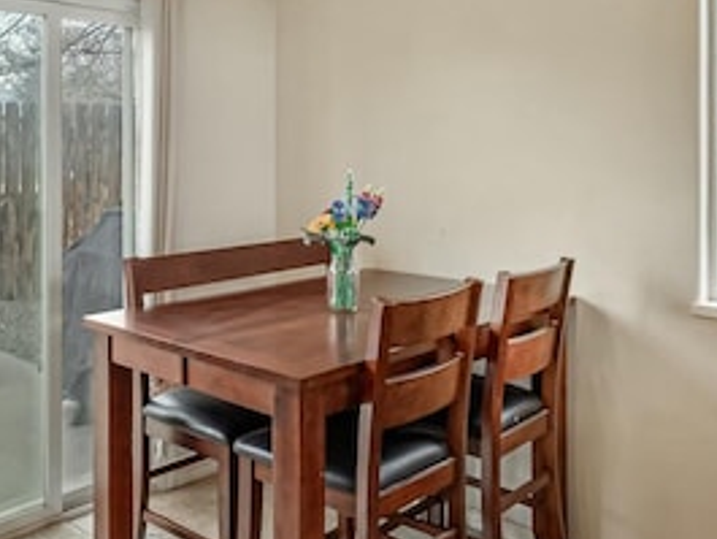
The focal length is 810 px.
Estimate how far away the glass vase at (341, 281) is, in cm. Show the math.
Opposite edges: (343, 241), (343, 313)
Actual size ≈ 22.8 cm
Size in the image = 313 − 241 = 72 px
Distance from the camera = focal length × actual size ÷ size in the image = 810 × 22.8 ÷ 72 = 256.5 cm
